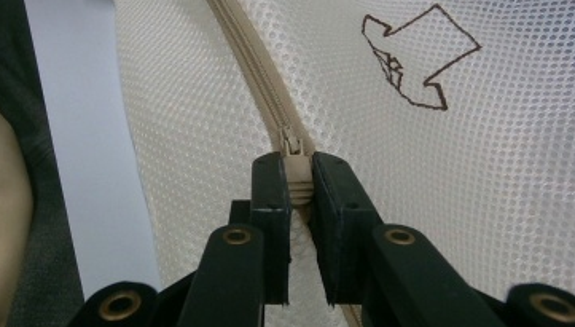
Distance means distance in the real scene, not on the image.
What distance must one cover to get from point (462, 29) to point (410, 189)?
0.340 ft

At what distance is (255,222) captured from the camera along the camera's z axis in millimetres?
74

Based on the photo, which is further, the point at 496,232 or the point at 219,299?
the point at 496,232

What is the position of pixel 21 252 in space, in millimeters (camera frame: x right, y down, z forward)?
(-167, 56, 207)

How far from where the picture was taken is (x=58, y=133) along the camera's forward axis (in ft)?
0.521

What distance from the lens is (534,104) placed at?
0.173 meters

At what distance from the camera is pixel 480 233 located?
14.3 cm

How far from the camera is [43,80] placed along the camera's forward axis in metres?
0.172

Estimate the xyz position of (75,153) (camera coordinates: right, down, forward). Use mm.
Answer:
(-99, -4, 155)

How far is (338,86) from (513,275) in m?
0.097

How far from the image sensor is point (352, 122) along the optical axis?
0.410 ft

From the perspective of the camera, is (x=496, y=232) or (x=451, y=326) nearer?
(x=451, y=326)

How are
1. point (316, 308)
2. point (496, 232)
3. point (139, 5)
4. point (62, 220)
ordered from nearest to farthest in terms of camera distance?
point (316, 308) → point (496, 232) → point (139, 5) → point (62, 220)

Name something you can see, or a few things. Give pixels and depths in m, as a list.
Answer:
- small brown outline drawing (418, 56): 0.176 m

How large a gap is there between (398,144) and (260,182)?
0.082m

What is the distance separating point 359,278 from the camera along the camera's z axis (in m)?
0.077

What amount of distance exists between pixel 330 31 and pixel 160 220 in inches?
4.30

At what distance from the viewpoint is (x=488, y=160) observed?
0.156 m
